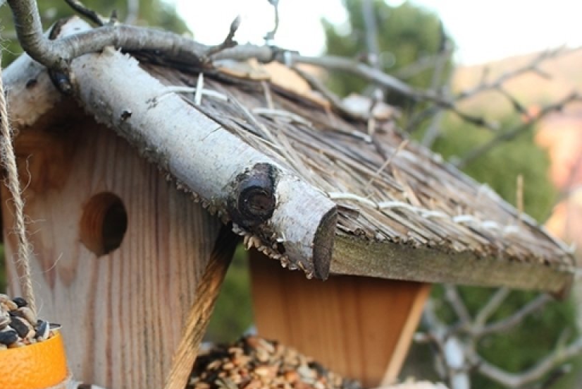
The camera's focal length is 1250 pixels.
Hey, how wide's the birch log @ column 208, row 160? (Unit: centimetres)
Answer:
3.0 cm, roughly.
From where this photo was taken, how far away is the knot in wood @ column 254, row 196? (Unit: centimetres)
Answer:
Its depth is about 50.5 cm.
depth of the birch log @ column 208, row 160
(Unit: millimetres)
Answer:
It's roughly 525 mm from the lens.
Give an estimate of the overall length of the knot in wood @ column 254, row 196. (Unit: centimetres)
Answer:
Best guess, 2.7 cm.
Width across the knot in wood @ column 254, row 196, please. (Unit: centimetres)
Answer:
1.7 cm wide.
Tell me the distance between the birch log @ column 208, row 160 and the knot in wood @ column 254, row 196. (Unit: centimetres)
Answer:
It's about 3.2 cm.
